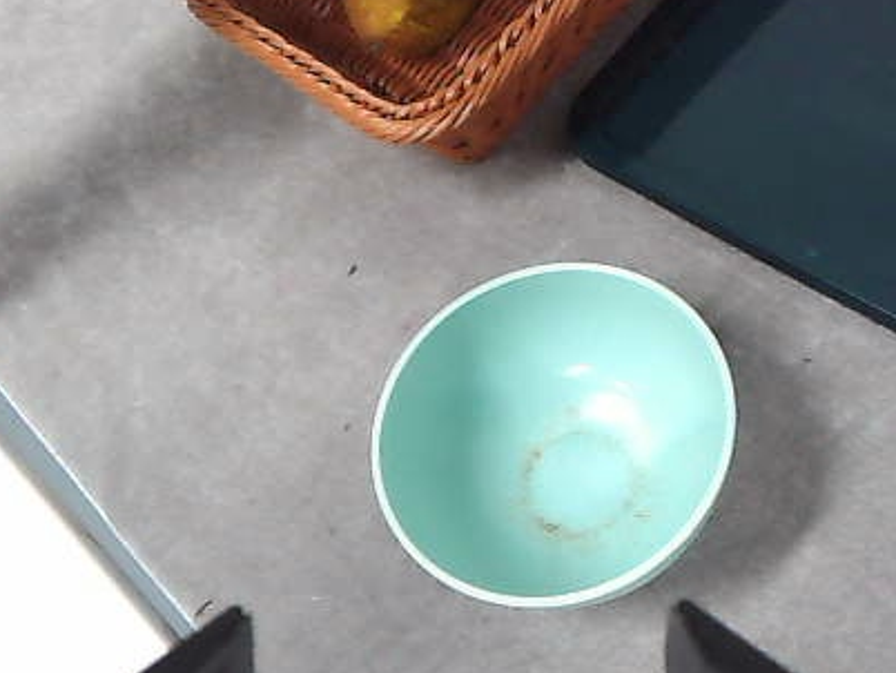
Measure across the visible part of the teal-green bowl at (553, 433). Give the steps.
Physical size ≈ 12.0 cm
Edges: (373, 435), (736, 435)
Size in the image = 736 - 373 = 363 px
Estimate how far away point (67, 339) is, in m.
0.49
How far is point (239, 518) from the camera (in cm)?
41.4
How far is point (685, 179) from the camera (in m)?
0.41
